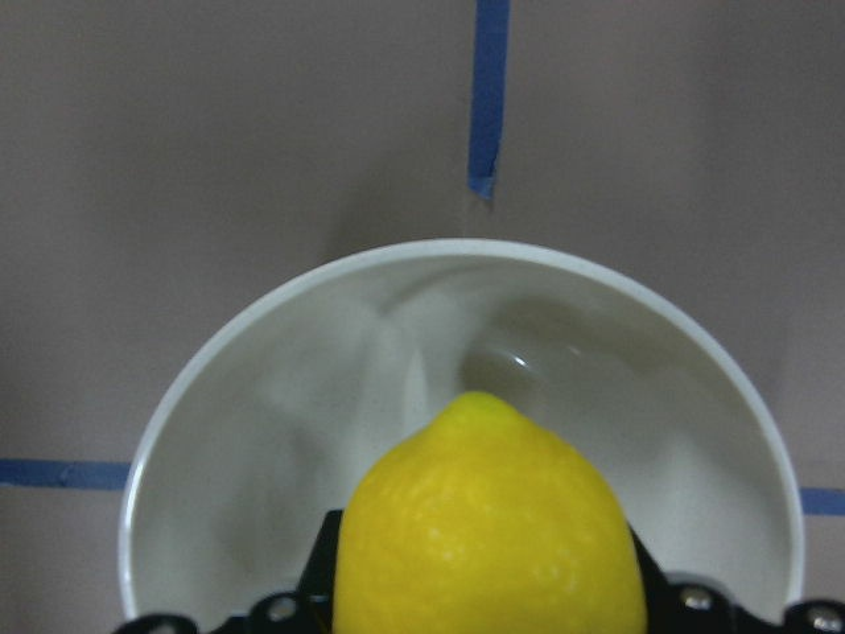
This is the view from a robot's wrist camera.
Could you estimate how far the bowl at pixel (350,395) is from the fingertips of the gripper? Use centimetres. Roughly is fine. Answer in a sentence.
From the fingertips, the distance to the bowl at pixel (350,395) comes to 6 centimetres.
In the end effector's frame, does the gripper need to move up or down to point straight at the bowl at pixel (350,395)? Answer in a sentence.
In the gripper's own frame, pointing straight at the bowl at pixel (350,395) requires the gripper to move up.
